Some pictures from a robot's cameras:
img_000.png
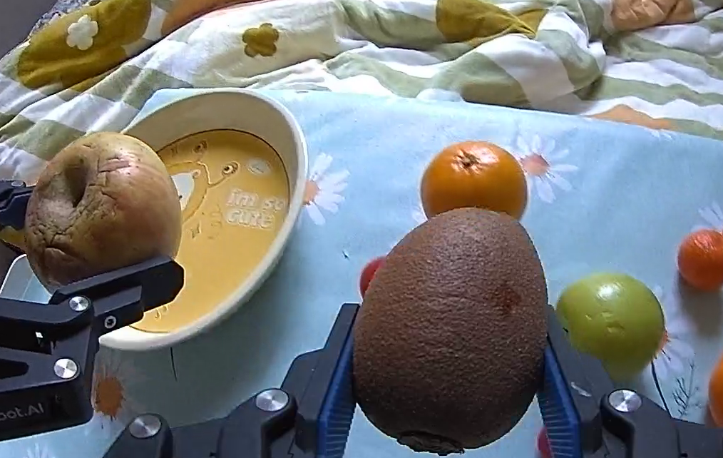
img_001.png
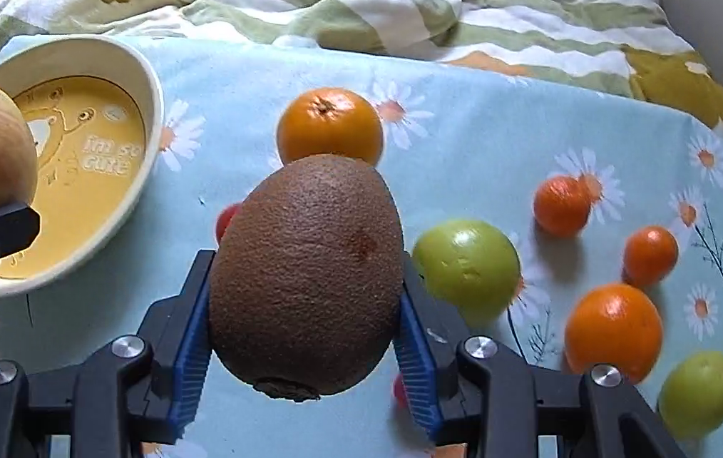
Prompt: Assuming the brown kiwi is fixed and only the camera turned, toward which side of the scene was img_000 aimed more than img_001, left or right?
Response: Left

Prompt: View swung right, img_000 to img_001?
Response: Yes

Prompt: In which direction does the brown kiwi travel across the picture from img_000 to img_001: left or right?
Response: Left

